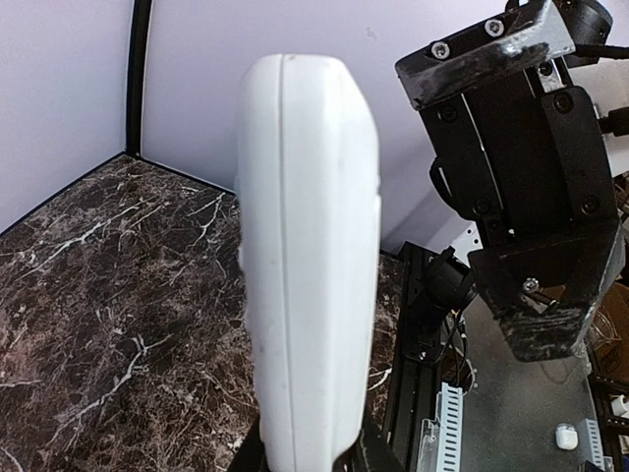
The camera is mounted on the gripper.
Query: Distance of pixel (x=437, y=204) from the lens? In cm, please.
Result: About 66.6 cm from the camera.
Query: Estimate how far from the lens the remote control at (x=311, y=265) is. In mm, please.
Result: That's 45 mm.
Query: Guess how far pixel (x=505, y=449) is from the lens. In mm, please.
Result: It's about 382 mm away.
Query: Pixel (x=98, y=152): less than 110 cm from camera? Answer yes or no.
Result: yes
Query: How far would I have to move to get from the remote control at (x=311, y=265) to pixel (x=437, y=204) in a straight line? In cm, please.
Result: That's roughly 68.3 cm.
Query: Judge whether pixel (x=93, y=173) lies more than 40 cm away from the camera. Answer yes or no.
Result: yes
